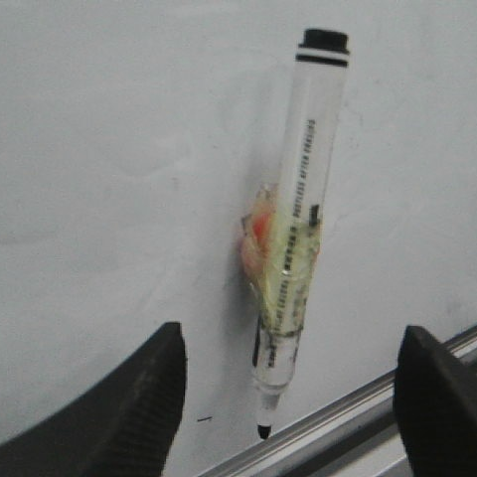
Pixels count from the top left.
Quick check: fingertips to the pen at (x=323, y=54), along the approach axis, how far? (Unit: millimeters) 42
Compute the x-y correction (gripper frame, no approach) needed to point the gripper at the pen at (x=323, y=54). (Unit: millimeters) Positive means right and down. (9, -67)
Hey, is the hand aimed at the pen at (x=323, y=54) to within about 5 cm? nope
